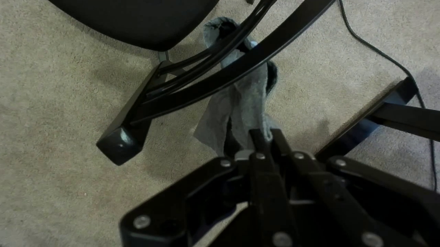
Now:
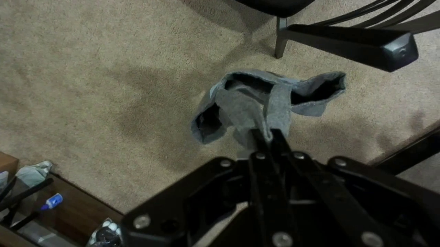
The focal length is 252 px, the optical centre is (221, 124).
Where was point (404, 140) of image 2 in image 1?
[315, 148]
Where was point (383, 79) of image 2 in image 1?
[288, 93]
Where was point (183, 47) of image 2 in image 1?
[88, 76]
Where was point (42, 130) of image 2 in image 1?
out of view
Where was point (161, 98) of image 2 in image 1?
[71, 132]
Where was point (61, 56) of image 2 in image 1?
out of view
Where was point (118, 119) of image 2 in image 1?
[24, 160]
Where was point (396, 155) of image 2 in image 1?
hidden
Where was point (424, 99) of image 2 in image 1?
[326, 108]
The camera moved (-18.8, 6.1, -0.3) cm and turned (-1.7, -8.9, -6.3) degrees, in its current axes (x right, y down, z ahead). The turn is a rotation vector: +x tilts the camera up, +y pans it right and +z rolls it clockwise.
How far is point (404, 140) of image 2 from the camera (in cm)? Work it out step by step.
In image 1: (315, 148)
Lens distortion: small
Corrected for the turn = (315, 148) rotated by (1.7, 8.9, 6.3) degrees = (359, 155)
Parallax in x = 359 − 404 = -45 px
Pixels from centre = 359 − 221 = 138 px
Depth = (focal length × move right − pixels from centre × move ahead) ÷ parallax = (252 × (-18.8) − 138 × (-0.3)) ÷ (-45) = (-4737.6 − (-41.4)) ÷ (-45) = -4696.2 ÷ (-45) = 104.4 cm
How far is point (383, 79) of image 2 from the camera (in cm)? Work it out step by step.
In image 1: (288, 93)
Lens distortion: small
Corrected for the turn = (288, 93) rotated by (1.7, 8.9, 6.3) degrees = (336, 94)
Parallax in x = 336 − 383 = -47 px
Pixels from centre = 336 − 221 = 115 px
Depth = (focal length × move right − pixels from centre × move ahead) ÷ parallax = (252 × (-18.8) − 115 × (-0.3)) ÷ (-47) = (-4737.6 − (-34.5)) ÷ (-47) = -4703.1 ÷ (-47) = 100.1 cm
